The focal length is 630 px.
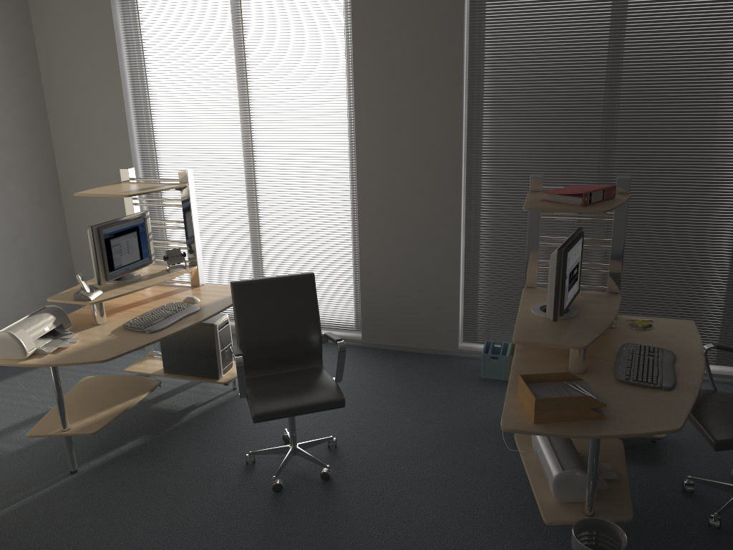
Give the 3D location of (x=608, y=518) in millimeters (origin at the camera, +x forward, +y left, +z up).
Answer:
(2753, -1051, -1054)

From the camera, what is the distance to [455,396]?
4.40 meters

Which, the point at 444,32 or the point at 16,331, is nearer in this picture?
the point at 16,331

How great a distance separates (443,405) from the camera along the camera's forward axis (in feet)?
14.1

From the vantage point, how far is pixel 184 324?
3.85 metres

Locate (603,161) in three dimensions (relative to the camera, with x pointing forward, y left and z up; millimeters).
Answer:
(4373, -1635, 782)

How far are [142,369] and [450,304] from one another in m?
2.35

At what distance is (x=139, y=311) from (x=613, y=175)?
3309 mm

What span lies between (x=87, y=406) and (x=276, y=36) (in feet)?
9.63

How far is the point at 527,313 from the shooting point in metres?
3.43

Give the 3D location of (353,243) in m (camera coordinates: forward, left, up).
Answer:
(5.13, 0.11, 0.25)

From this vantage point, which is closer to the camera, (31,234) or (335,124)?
(335,124)

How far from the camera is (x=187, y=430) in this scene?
407cm

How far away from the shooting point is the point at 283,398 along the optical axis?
3306 millimetres

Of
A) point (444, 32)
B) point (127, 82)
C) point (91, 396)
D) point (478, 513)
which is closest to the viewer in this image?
point (478, 513)

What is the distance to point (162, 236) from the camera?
563cm

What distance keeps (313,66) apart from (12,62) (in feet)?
8.08

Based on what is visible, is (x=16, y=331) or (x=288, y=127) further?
(x=288, y=127)

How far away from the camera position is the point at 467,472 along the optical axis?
356 centimetres

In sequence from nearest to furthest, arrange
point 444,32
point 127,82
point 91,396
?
point 91,396
point 444,32
point 127,82

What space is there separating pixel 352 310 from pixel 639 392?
9.06 ft

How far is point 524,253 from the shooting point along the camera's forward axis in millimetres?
4725

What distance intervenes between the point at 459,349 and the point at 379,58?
229 cm
